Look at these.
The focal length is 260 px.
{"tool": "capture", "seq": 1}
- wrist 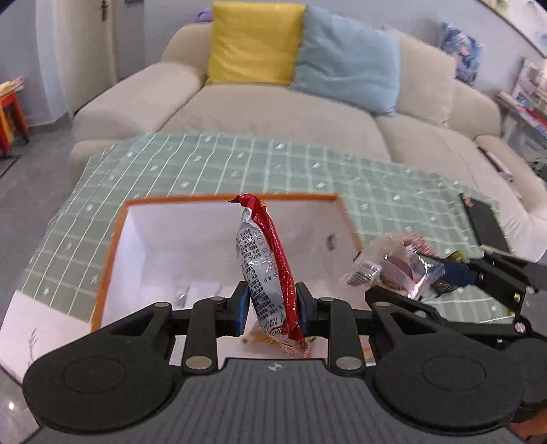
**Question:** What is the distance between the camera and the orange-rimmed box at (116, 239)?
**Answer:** 259 mm.

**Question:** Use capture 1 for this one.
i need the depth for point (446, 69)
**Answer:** 835 mm.

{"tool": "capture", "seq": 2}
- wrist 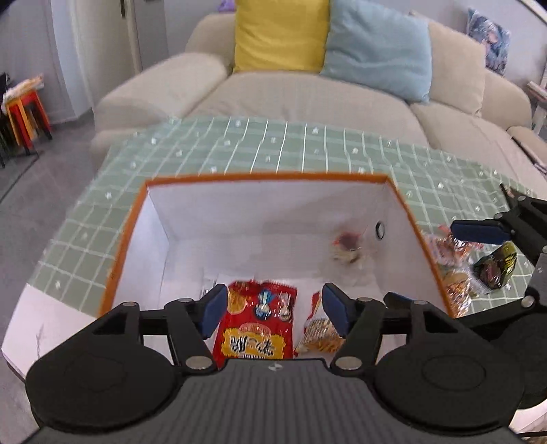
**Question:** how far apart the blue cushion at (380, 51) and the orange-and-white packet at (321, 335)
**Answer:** 960 mm.

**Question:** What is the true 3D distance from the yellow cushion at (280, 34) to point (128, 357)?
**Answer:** 1080 mm.

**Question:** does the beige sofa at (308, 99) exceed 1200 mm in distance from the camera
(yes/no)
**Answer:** No.

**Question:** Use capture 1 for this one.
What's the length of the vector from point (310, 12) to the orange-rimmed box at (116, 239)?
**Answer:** 1041 mm.

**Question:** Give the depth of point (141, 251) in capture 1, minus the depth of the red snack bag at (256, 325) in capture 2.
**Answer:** 101 mm.

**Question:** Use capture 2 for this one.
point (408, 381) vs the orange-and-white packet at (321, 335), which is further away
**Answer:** The orange-and-white packet at (321, 335).

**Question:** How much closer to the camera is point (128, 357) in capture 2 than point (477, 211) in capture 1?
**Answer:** 495 mm.

